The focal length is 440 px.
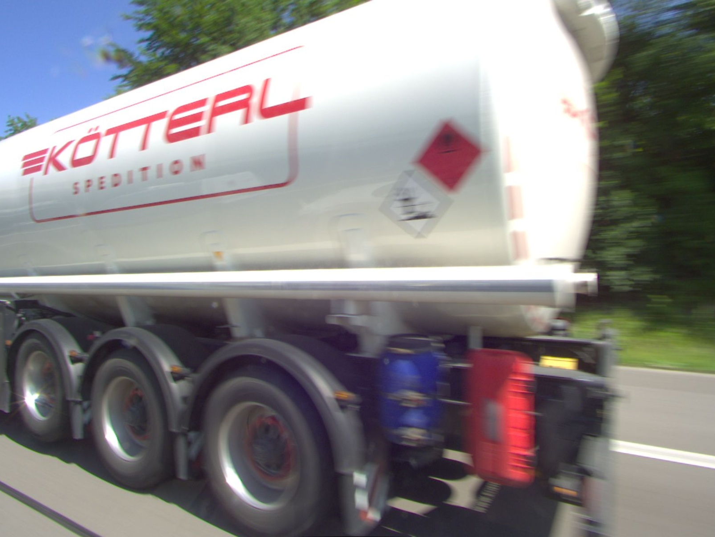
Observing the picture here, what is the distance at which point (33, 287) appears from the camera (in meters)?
4.03

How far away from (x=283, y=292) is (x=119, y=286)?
1611 mm

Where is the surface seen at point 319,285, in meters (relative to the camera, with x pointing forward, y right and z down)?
(2.24, -0.20, 0.09)

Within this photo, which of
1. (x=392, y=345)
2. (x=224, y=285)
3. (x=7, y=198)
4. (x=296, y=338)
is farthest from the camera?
(x=7, y=198)

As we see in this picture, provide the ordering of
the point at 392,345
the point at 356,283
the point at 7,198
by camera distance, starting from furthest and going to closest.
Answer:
the point at 7,198 > the point at 392,345 > the point at 356,283

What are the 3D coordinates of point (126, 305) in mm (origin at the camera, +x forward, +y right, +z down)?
(3885, -2070, 317)

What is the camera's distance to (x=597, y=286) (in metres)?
1.64

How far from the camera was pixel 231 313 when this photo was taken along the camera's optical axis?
329 cm

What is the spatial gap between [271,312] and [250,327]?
706 mm

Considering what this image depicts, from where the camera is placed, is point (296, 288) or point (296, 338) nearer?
point (296, 288)

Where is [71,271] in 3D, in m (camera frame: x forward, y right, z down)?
(3.93, -2.59, 0.03)

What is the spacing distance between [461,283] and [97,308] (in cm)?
339

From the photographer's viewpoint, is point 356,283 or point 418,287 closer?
point 418,287

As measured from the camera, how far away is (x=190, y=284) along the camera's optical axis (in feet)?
9.72

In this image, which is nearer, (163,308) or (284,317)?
(284,317)

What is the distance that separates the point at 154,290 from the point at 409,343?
81.4 inches

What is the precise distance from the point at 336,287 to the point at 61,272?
2.96 metres

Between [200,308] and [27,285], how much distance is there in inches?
83.5

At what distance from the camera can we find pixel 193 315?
10.6 feet

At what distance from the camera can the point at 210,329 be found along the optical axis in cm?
331

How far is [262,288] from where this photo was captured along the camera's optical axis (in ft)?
8.27

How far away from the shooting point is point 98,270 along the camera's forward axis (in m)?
3.69

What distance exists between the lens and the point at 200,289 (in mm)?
2796
